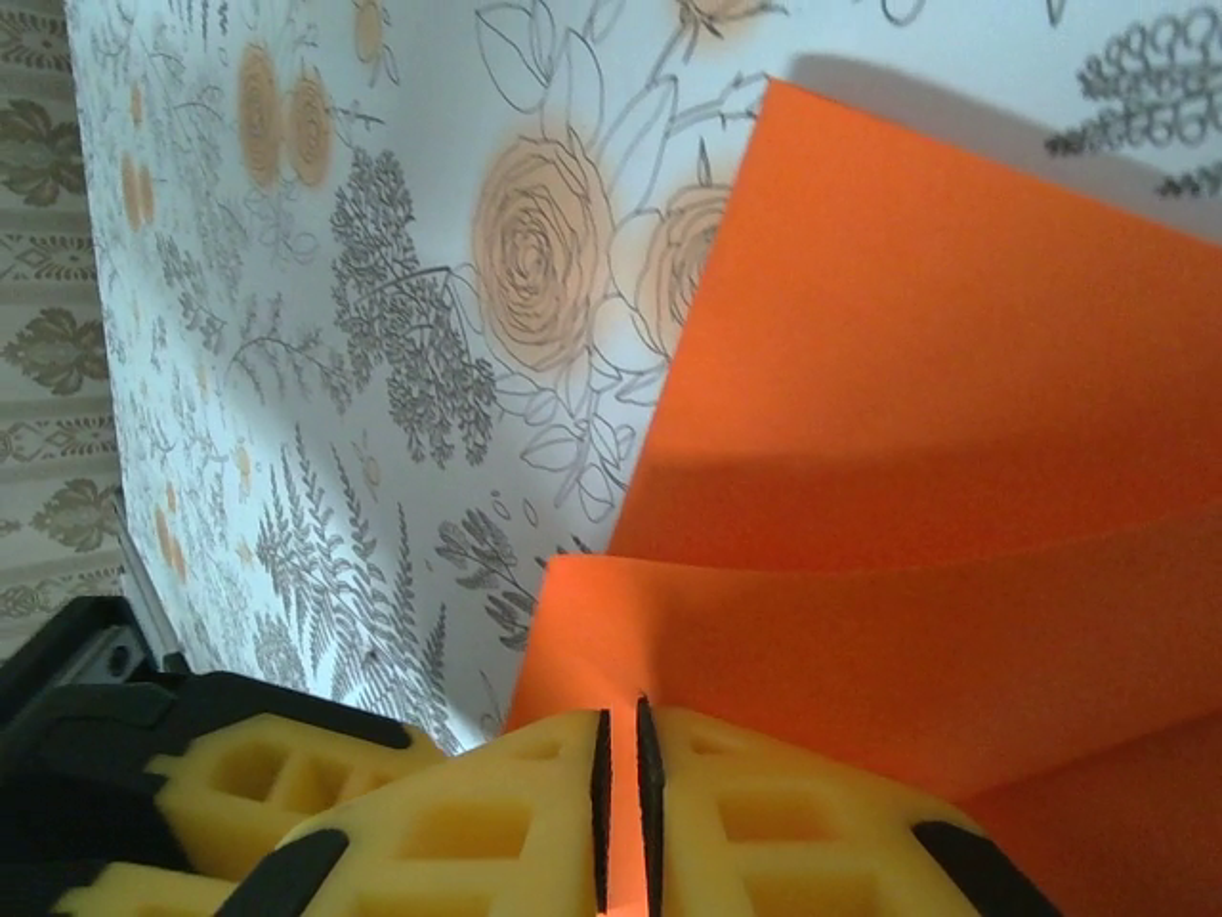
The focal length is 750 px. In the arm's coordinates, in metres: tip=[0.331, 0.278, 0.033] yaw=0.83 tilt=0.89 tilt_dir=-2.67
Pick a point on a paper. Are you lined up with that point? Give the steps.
Paper: pixel (917, 442)
Spot straight below the gripper: (694, 709)
Error right in the picture ~ 0.026 m
Error up in the picture ~ 0.038 m
Picture right, in the arm's axes = (cos(yaw), sin(yaw)) = (cos(0.83), sin(0.83)) = (0.675, 0.738)
Picture up, in the arm's axes = (-sin(yaw), cos(yaw)) = (-0.738, 0.675)
Move = error right * picture right + error up * picture up = 0.026 * (0.675, 0.738) + 0.038 * (-0.738, 0.675) = (-0.010, 0.045) m
Target = tip + move = (0.331, 0.278) + (-0.010, 0.045) = (0.321, 0.323) m
Distance to move = sqrt((-0.010)**2 + 0.045**2) = 0.046 m
Lined up (within 0.02 m)? 0.046 >= 0.02, so no
